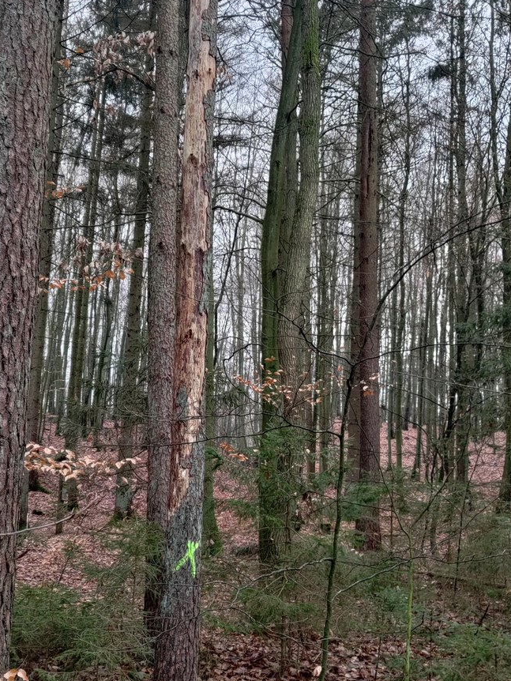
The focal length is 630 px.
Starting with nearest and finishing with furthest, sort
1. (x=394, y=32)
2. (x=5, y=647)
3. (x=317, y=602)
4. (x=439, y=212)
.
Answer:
(x=5, y=647) < (x=317, y=602) < (x=394, y=32) < (x=439, y=212)

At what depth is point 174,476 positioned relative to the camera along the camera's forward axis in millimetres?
4683

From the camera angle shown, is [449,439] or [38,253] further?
[449,439]

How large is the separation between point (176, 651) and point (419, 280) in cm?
2065

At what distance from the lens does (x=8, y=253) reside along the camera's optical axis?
3123 millimetres

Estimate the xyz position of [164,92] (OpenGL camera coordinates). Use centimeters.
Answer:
(-105, 288, -718)

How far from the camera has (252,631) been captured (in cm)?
609

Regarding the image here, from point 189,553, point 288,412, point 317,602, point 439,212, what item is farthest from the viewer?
point 439,212

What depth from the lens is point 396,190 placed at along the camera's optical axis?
1587 cm

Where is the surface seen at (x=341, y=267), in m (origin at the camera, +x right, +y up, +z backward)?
(2.78, 2.36, -20.06)

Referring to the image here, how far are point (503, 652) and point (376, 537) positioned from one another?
2.61 m

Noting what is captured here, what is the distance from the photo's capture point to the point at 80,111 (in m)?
13.4

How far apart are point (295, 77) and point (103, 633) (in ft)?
21.2

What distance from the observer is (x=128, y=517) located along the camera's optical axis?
865cm

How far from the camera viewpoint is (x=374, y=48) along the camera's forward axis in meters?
10.2

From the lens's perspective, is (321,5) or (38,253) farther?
(321,5)

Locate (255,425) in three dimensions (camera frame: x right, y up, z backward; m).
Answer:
(0.01, -1.45, -11.07)

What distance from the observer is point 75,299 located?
20277 mm

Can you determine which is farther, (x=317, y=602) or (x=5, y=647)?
(x=317, y=602)

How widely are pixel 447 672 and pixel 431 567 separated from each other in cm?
188

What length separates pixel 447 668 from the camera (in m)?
5.26

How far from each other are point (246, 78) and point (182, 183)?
828cm

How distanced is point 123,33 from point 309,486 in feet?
26.5
